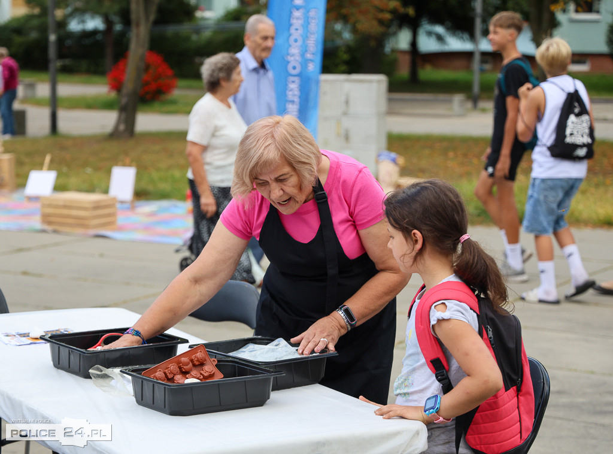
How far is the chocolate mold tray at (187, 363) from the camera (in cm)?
212.3
